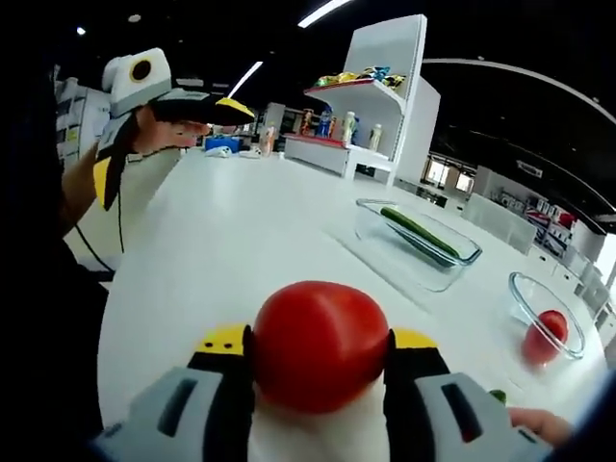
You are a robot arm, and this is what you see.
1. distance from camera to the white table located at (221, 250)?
20.8 cm.
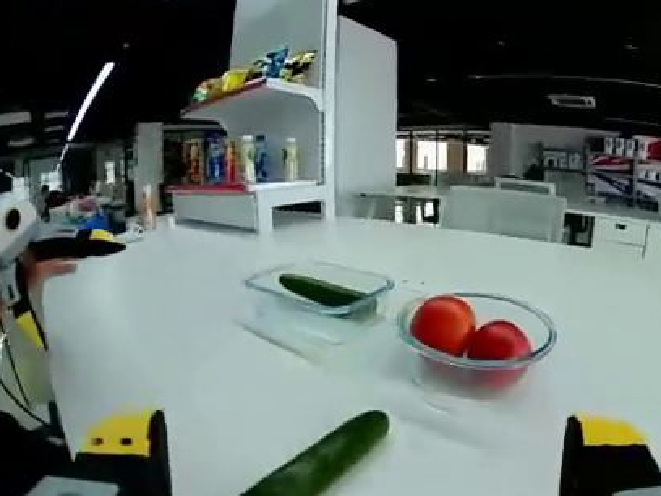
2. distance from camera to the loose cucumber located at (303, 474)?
19.0 cm.
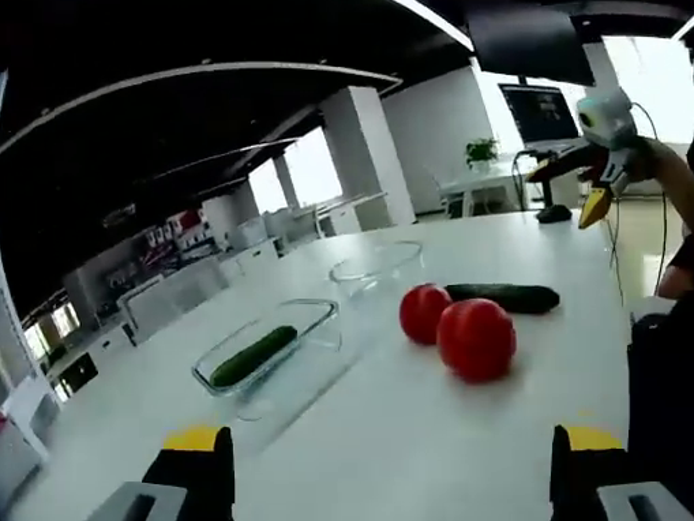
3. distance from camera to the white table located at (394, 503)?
13.8 cm.
